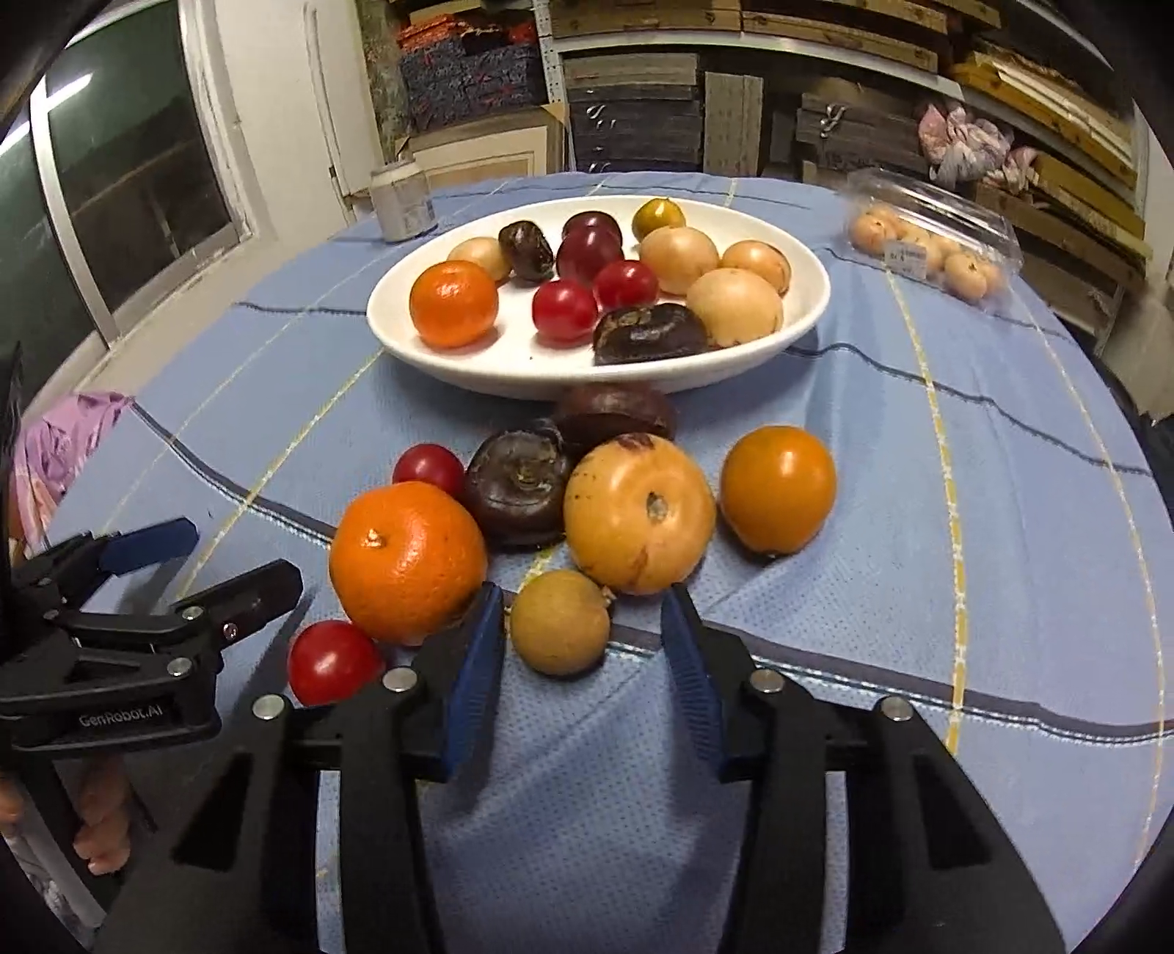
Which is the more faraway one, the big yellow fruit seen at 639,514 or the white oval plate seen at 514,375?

Between the big yellow fruit seen at 639,514 and the white oval plate seen at 514,375, the greater distance from the camera belongs to the white oval plate.

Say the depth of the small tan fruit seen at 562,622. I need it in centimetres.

The camera sees the small tan fruit seen at 562,622 at a depth of 10.8 centimetres.

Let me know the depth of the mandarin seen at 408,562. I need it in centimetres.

The camera is separated from the mandarin seen at 408,562 by 10.7 centimetres.

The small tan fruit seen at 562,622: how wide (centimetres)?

The real width of the small tan fruit seen at 562,622 is roughly 2.6 centimetres.

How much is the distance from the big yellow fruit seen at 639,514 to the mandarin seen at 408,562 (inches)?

Going straight from the big yellow fruit seen at 639,514 to the mandarin seen at 408,562 covers 2.4 inches.

